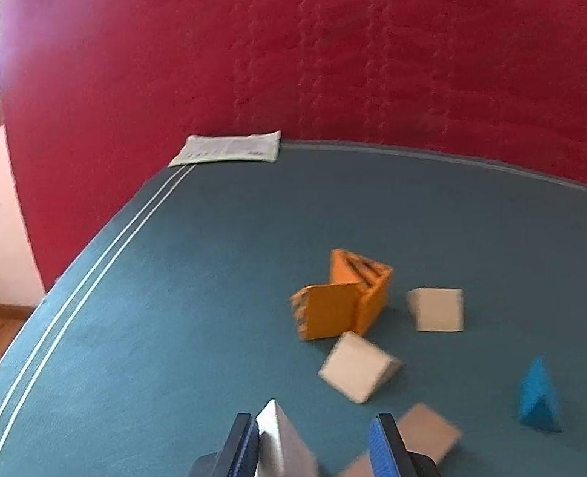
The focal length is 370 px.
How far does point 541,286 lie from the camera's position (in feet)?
0.858

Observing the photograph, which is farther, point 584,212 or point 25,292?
point 25,292

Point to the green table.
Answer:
(170,325)

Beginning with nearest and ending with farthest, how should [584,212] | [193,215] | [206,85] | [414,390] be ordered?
[414,390] → [193,215] → [584,212] → [206,85]

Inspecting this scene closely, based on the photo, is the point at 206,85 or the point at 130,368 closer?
the point at 130,368

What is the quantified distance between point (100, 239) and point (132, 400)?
0.204 meters

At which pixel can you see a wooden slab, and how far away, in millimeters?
(430,434), 142 millimeters

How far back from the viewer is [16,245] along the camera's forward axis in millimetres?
1170

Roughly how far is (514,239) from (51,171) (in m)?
0.784

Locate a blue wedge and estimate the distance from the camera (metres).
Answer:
[539, 395], 0.144 metres

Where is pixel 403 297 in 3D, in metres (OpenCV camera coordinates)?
(0.076, 0.039, 0.249)

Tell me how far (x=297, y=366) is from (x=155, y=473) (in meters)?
0.096

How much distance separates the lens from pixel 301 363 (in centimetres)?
19.9

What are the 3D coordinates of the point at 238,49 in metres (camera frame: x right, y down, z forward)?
(-0.086, -0.295, 0.524)

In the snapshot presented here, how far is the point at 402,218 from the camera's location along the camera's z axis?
35.0 cm

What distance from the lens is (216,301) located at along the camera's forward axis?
248 mm

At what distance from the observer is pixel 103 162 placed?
622 millimetres

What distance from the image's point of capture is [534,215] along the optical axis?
1.243ft

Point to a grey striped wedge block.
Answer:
(285, 464)

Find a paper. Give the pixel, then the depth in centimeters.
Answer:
(228, 148), 52.2 centimeters

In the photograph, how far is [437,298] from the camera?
0.222 metres
